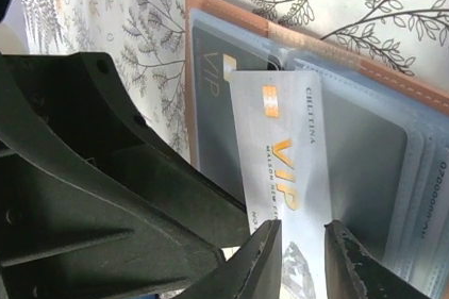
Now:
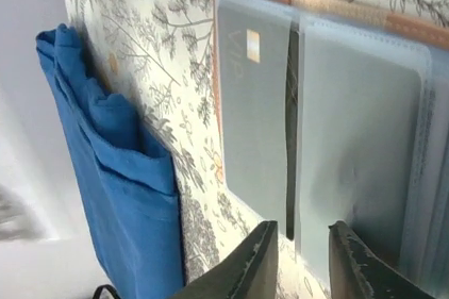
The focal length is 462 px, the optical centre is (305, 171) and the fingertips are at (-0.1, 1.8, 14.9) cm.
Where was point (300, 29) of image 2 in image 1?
[279, 63]
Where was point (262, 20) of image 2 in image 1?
[239, 48]
